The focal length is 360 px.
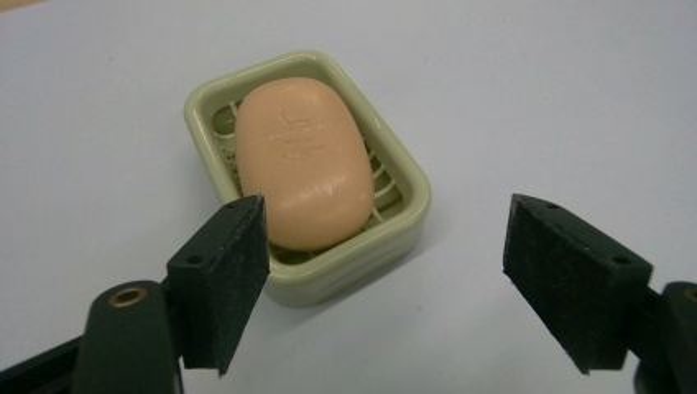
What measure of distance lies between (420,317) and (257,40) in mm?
213

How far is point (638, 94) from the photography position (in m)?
0.230

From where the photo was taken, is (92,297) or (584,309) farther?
(92,297)

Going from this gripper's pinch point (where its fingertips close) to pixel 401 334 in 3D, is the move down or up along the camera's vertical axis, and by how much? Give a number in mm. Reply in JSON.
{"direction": "down", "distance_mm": 53}

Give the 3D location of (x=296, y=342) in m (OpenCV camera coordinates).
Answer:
(-0.023, 0.063, 0.155)

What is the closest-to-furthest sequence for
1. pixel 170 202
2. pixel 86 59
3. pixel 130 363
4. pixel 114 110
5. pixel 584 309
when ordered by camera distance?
pixel 130 363 < pixel 584 309 < pixel 170 202 < pixel 114 110 < pixel 86 59

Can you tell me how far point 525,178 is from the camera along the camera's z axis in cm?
19.8

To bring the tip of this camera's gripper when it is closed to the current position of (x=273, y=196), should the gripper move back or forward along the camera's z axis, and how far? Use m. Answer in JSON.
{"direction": "forward", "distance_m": 0.031}

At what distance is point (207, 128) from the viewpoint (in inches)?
6.95

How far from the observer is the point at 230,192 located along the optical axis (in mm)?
157

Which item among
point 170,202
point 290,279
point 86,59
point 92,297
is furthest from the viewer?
point 86,59

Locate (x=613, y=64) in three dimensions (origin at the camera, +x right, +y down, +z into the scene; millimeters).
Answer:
(183, -91, 244)

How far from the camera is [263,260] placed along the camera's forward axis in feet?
0.312

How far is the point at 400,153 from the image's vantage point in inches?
6.50

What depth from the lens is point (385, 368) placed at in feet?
0.492

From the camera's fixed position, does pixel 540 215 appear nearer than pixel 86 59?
Yes

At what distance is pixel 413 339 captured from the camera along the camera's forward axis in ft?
0.512

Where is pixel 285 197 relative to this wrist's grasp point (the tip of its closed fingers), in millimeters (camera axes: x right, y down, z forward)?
(-35, -7, 30)

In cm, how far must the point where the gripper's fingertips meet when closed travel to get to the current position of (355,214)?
3.2

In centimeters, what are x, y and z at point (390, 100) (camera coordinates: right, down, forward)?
(2.6, -6.1, 22.5)

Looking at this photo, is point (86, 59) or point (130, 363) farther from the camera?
point (86, 59)

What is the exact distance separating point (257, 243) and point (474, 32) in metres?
0.244

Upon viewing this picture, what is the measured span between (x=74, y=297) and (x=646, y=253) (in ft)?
0.906

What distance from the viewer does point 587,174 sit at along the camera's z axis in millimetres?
199

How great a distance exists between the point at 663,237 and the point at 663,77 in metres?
0.126

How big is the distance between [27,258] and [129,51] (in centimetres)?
15.0

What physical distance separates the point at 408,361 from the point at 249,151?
113 mm
